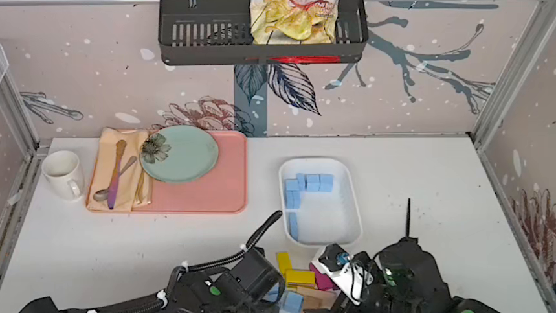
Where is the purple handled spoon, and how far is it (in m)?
(121, 144), 1.211 m
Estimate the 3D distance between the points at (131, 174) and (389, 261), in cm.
69.8
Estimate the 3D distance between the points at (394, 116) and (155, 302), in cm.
89.6
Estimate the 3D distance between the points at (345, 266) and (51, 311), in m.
0.401
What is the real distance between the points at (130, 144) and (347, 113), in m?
0.567
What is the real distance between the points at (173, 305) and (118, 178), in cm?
62.6
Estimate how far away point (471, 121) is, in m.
1.228
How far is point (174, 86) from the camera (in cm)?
114.1
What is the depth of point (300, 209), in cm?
107.9
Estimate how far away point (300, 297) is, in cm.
91.5
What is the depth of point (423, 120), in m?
1.218
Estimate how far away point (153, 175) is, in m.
1.124
